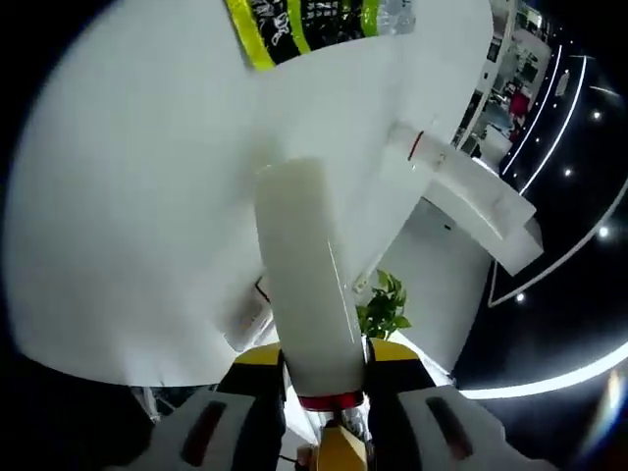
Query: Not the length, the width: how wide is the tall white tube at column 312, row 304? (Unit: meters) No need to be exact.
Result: About 0.03 meters across.
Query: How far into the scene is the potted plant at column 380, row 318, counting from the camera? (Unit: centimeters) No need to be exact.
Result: Looks like 92 centimeters.
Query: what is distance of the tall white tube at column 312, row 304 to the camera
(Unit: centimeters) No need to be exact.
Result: It's roughly 9 centimeters from the lens.
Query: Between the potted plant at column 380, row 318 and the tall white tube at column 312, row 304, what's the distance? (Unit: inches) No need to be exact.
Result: About 37 inches.
